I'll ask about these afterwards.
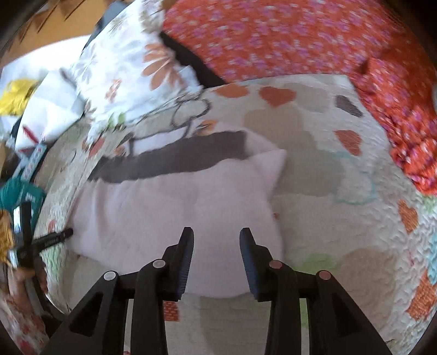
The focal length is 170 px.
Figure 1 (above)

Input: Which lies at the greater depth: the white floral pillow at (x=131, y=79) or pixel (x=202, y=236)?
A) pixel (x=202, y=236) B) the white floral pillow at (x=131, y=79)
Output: B
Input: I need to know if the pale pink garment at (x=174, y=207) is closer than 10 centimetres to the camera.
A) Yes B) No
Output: B
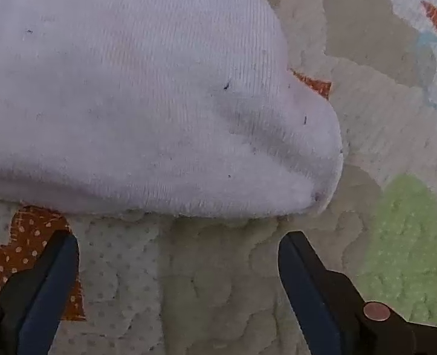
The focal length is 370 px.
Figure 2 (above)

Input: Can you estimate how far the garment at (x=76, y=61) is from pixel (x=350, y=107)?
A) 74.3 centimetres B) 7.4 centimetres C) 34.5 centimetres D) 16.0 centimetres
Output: D
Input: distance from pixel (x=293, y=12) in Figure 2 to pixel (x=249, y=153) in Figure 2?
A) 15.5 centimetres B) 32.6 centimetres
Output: A
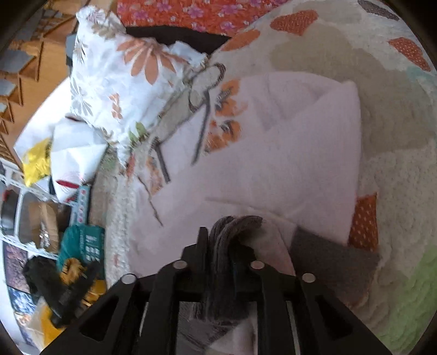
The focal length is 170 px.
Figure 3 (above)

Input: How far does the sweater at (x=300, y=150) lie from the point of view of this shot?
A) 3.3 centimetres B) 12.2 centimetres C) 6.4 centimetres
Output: B
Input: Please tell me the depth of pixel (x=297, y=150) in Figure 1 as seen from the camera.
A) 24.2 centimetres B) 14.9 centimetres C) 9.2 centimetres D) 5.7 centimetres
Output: A
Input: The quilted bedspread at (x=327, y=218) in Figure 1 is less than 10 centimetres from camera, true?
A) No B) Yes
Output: A
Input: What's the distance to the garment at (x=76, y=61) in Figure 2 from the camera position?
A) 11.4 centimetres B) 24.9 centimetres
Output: A
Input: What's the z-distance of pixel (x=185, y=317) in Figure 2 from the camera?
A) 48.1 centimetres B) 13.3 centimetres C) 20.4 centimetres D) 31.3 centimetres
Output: B
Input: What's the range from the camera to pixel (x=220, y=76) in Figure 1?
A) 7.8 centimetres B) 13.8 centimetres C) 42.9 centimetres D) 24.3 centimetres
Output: C
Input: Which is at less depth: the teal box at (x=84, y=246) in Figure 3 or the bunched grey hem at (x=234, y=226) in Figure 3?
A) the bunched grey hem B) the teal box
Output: A
